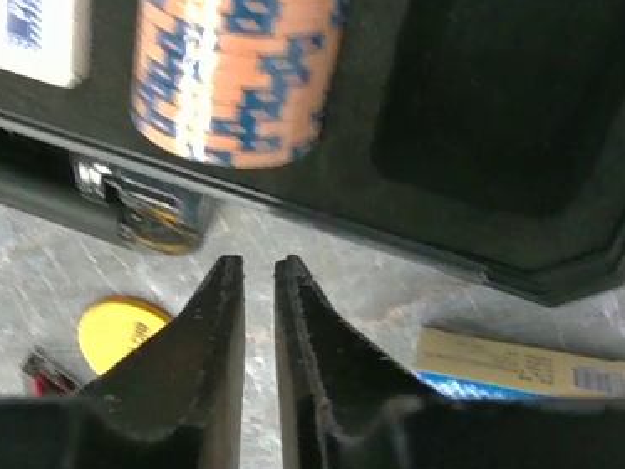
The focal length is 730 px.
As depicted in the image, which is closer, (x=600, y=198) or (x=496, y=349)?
(x=600, y=198)

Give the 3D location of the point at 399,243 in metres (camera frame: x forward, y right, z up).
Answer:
(0.157, 0.018, -0.002)

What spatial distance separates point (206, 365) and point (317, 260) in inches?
5.77

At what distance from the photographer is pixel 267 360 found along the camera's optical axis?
0.863 feet

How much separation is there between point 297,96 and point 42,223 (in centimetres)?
15.6

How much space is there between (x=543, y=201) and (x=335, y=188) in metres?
0.042

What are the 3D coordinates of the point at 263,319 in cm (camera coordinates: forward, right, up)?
(25.3, -1.7, -2.9)

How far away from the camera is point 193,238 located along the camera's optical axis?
21.3 cm

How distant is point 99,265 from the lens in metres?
0.260

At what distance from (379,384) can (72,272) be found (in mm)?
206

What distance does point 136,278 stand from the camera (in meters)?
0.259

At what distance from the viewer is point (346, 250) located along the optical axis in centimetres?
22.8

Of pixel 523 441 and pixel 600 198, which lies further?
pixel 600 198

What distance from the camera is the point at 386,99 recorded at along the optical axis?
0.141m

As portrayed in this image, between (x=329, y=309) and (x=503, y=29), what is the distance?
7.6cm

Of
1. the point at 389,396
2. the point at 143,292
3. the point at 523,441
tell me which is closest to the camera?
the point at 523,441

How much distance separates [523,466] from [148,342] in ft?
0.231

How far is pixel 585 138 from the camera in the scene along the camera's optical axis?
0.147 meters

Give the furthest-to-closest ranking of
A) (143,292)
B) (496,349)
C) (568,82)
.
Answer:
(143,292) > (496,349) > (568,82)

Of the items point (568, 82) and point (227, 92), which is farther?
point (568, 82)

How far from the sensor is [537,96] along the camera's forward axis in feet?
0.513

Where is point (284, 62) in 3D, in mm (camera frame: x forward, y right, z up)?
(127, -5, 31)

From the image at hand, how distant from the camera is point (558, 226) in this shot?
0.485ft
